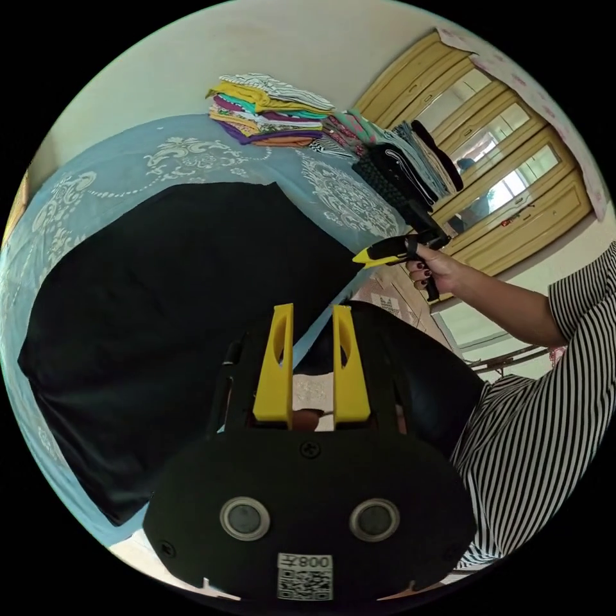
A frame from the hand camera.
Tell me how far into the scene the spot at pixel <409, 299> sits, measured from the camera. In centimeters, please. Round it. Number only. 182
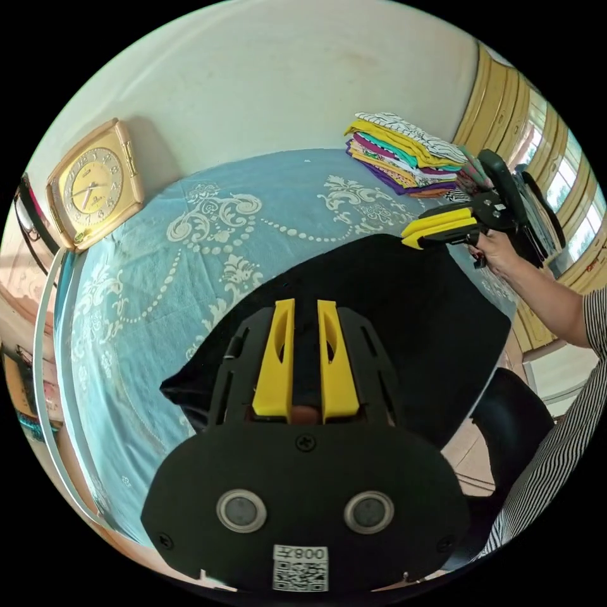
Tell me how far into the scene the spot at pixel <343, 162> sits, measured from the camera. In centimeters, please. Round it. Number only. 65
